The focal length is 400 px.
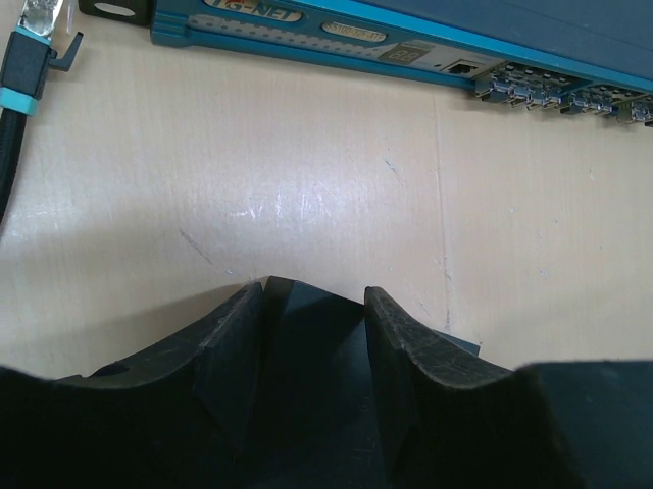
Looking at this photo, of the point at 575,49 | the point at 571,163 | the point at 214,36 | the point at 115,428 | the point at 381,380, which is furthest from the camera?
the point at 571,163

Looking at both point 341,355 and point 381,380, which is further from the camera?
point 341,355

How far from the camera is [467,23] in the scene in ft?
0.488

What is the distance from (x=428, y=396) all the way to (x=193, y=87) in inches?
5.20

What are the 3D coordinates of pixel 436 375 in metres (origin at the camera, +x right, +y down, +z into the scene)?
(0.018, 0.021, 0.066)

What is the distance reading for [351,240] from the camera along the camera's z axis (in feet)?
0.576

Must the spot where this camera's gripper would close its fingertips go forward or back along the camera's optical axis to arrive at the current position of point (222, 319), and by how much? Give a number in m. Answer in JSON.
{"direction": "back", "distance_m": 0.042}

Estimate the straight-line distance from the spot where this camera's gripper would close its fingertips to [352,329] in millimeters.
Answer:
20

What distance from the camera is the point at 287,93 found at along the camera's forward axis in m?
0.160

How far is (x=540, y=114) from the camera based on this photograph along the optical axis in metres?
0.238

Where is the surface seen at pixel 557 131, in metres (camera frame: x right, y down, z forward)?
(0.142, -0.074, 0.246)

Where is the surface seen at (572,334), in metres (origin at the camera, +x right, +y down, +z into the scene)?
(0.159, 0.055, 0.258)

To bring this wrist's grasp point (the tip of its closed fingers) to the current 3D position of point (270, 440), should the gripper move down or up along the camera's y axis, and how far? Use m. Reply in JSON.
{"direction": "down", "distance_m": 0.050}

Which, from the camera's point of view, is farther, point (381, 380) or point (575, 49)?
point (575, 49)

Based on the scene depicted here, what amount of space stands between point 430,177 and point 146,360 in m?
0.156

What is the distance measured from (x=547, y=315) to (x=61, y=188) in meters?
0.256

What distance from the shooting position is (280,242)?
160 millimetres

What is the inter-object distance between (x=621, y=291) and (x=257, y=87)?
11.39 inches

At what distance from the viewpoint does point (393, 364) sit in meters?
0.092

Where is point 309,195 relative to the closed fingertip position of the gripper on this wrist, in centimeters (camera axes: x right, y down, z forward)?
(-0.2, -3.9, 1.6)

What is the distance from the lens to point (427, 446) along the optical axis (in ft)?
0.210

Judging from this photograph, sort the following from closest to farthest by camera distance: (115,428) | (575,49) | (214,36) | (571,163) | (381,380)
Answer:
(115,428), (381,380), (214,36), (575,49), (571,163)

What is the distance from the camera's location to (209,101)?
0.478 feet

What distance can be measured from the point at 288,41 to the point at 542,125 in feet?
0.563

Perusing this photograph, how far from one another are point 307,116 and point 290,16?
0.143 feet

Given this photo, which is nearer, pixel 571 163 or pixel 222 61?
pixel 222 61

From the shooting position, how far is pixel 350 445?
0.151 m
